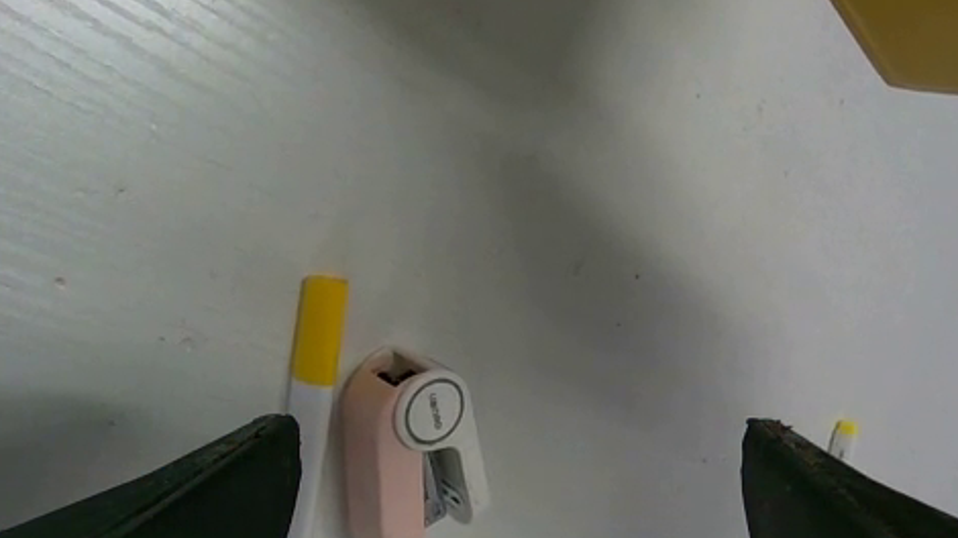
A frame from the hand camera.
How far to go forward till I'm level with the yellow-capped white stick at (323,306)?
7.3 cm

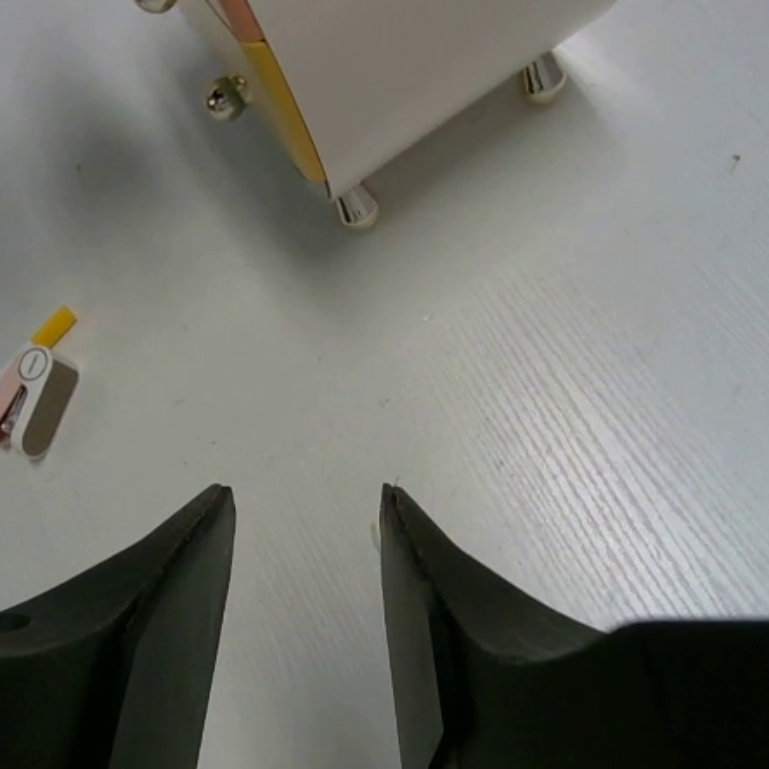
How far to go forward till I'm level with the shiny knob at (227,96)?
29.1 cm

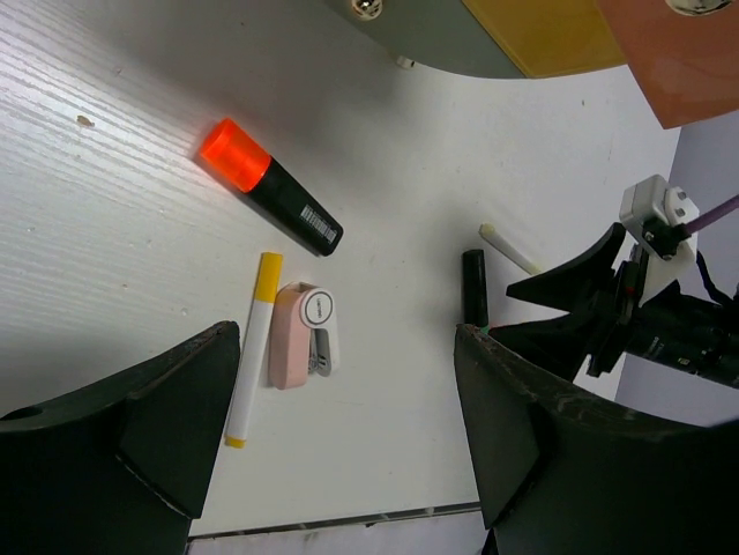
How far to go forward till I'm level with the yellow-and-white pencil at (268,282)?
9.4 cm

